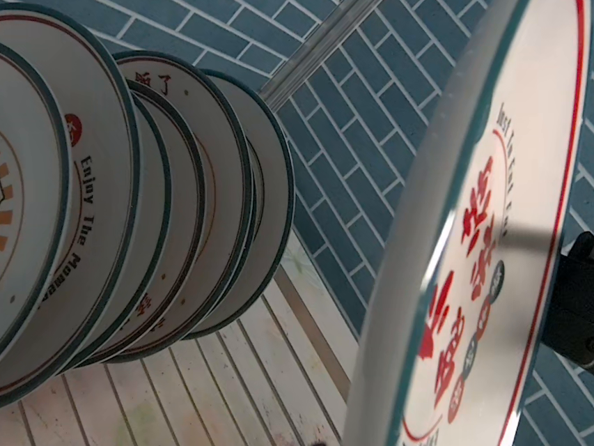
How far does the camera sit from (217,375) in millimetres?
461

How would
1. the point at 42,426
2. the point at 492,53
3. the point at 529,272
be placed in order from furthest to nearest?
1. the point at 42,426
2. the point at 529,272
3. the point at 492,53

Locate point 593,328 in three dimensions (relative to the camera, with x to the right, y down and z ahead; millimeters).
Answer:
(139, 46, 208)

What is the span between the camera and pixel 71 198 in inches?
8.96

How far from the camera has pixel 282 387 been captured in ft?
1.694

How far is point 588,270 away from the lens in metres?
0.219

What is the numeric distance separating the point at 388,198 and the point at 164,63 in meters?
0.449

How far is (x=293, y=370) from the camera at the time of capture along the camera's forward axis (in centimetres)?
54.5

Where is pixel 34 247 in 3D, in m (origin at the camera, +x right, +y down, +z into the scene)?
(-0.122, 0.009, 0.235)

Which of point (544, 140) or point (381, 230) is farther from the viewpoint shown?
point (381, 230)

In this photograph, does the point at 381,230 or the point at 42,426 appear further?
the point at 381,230

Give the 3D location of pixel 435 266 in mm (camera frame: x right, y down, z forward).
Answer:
(20, 6, 65)

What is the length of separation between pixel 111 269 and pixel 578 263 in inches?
9.02

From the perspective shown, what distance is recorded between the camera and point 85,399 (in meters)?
0.363

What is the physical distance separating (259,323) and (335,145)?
0.326 meters

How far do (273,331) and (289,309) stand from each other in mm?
54

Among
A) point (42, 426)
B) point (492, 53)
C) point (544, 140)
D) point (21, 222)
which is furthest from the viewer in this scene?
point (42, 426)

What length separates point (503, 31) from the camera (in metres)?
0.075

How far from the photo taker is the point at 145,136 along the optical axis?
0.940 ft

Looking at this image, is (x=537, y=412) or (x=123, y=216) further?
(x=537, y=412)

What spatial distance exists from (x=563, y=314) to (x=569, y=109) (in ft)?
0.356

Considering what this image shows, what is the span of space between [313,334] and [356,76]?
0.385m

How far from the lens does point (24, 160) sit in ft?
0.812
